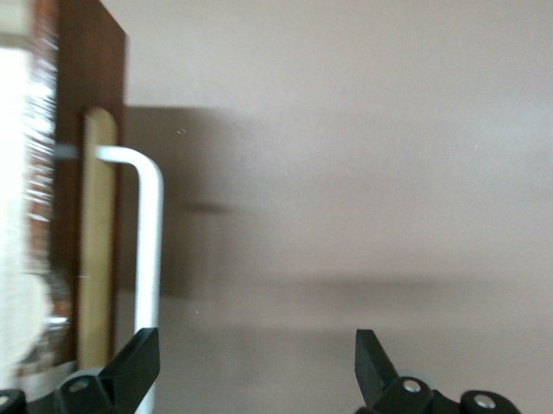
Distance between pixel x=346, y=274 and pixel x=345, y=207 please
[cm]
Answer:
~6.4 cm
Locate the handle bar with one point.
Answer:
x=149, y=250
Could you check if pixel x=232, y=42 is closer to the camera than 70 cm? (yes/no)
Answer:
yes
